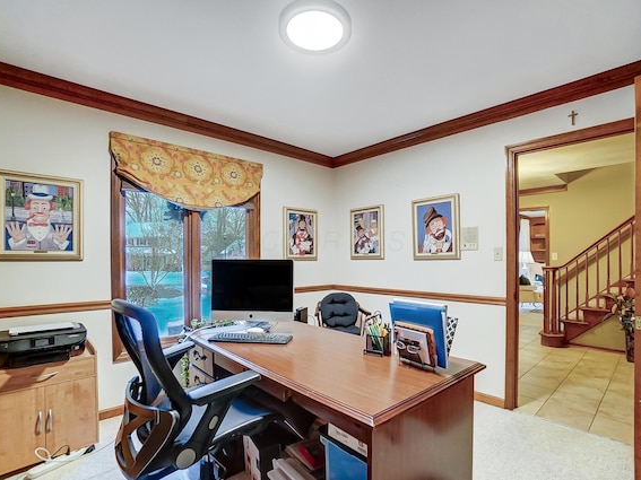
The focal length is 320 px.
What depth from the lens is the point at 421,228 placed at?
337 centimetres

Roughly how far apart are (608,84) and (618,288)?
12.1 ft

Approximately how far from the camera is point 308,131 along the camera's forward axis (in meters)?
3.39

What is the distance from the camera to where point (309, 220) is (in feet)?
13.3

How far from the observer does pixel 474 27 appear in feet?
5.81

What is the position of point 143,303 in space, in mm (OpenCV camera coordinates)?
(-1540, 550, 2885)

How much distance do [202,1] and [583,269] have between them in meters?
5.91

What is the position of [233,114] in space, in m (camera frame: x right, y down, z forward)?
(-0.79, -1.15, 2.99)

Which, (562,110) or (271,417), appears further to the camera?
(562,110)

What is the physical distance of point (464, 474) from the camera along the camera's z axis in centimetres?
145

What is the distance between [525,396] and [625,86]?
2605 millimetres

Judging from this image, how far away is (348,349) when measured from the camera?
1762 mm

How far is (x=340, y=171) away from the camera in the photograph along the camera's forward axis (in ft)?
14.1

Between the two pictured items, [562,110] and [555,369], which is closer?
[562,110]

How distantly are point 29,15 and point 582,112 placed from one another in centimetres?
356

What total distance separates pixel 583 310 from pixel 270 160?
4.82m

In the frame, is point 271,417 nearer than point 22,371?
Yes

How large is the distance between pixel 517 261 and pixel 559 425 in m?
1.27

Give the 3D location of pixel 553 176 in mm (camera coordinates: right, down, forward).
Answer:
(3557, -968, 4822)

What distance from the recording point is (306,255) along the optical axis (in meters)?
4.00

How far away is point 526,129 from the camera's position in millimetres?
2649

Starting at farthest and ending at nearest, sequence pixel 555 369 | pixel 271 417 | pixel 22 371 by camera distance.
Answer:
pixel 555 369, pixel 22 371, pixel 271 417

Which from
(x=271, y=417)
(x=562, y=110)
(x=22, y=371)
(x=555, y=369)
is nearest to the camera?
(x=271, y=417)
